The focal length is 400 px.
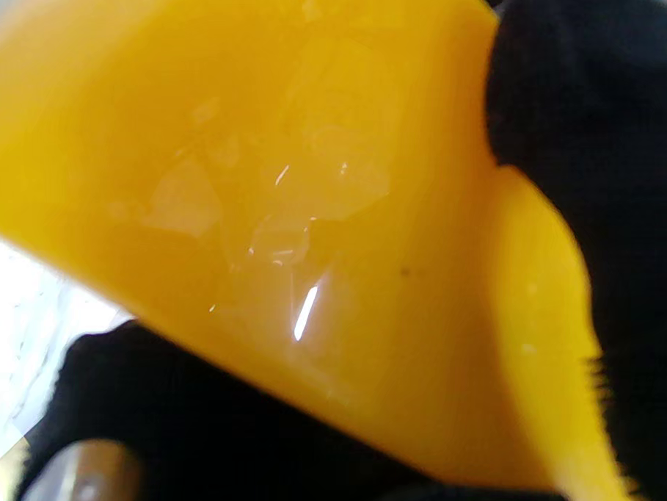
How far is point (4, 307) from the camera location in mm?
251

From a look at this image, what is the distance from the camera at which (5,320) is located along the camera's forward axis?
26.7cm

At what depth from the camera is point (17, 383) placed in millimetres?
392

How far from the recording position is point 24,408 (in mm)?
484

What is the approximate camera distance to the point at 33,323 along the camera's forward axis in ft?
1.006

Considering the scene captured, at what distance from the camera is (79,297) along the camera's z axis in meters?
0.334

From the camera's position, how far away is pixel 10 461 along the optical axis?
611 mm

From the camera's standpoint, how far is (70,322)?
1.194ft
